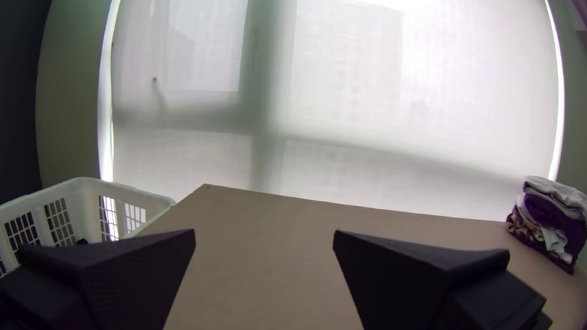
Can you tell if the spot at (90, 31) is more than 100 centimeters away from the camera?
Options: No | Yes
No
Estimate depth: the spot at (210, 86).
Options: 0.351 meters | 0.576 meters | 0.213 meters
0.576 meters
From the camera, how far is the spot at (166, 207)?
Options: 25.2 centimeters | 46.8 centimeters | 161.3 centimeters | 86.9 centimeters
46.8 centimeters
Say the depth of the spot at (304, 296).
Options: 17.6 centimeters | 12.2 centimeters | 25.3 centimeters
25.3 centimeters
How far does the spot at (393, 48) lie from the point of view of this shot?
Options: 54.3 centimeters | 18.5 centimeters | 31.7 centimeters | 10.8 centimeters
54.3 centimeters
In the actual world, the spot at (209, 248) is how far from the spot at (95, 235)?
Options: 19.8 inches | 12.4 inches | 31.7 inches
19.8 inches
